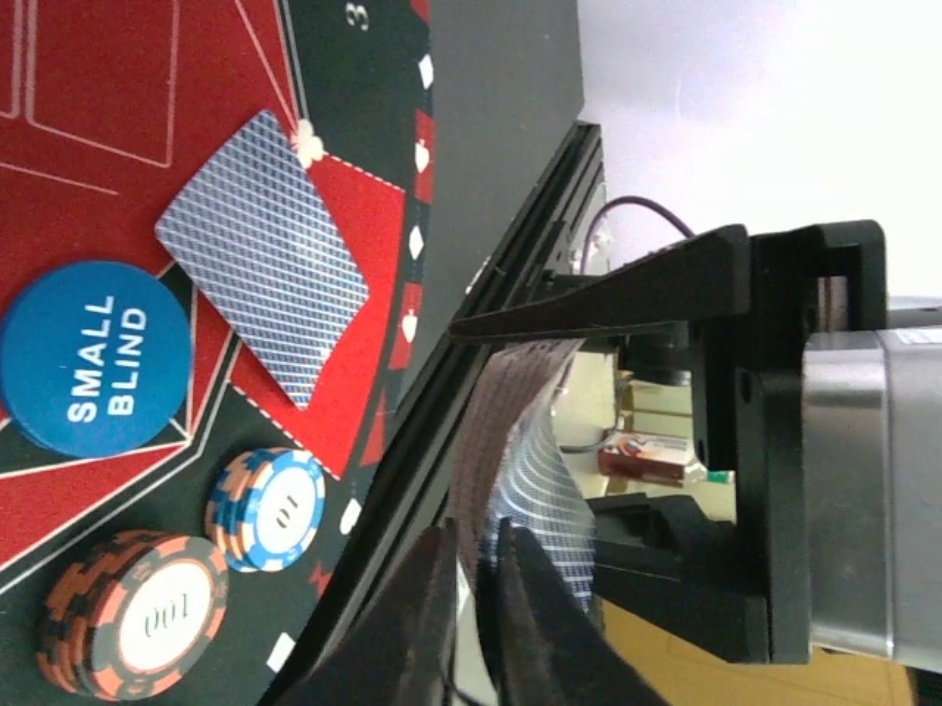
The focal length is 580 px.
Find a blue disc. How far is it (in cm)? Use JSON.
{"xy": [96, 349], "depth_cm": 13.8}
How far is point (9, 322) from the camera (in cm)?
12.1
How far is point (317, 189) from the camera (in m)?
0.21
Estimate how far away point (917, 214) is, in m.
0.61
